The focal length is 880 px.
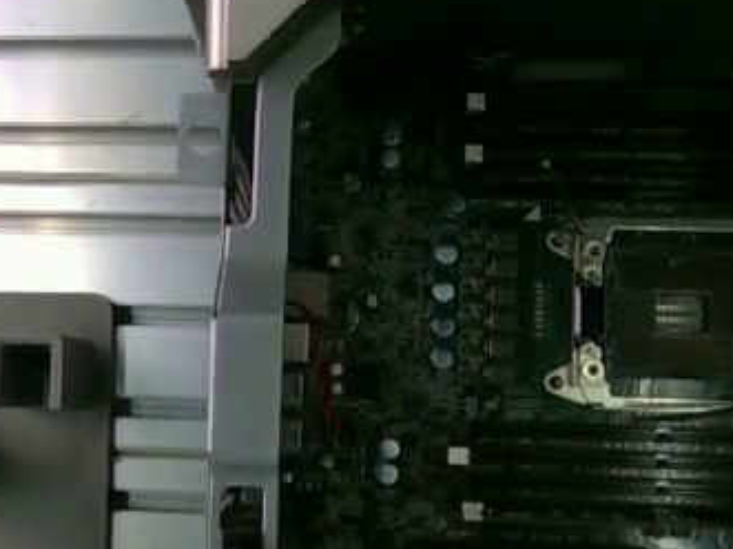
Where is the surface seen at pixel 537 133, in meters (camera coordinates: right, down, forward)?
(0.066, -0.055, 0.362)

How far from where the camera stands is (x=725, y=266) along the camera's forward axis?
0.361 metres

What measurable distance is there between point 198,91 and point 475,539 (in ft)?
0.714

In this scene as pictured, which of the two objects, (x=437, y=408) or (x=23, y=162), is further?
(x=23, y=162)

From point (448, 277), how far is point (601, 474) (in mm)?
96

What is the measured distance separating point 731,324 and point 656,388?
3.8cm

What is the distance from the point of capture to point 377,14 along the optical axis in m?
0.296

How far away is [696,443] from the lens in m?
0.352

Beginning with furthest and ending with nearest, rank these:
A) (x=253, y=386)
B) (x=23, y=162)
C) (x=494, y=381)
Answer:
1. (x=23, y=162)
2. (x=494, y=381)
3. (x=253, y=386)

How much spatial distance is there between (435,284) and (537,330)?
1.71 inches

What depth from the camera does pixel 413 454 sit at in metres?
0.346

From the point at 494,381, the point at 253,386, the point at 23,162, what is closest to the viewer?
the point at 253,386

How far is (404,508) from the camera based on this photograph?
34.4cm

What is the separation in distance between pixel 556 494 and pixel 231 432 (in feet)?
0.617

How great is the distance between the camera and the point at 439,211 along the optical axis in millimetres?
358

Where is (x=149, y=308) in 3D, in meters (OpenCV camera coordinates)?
(-0.093, 0.015, 0.368)

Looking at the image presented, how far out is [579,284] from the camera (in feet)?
1.165

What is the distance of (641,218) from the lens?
1.188 ft

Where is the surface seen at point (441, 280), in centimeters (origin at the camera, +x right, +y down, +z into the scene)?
(2.9, 0.3, 35.4)

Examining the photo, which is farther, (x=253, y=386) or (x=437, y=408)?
(x=437, y=408)

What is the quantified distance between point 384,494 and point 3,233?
0.648 feet

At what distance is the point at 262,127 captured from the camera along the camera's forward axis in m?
0.224
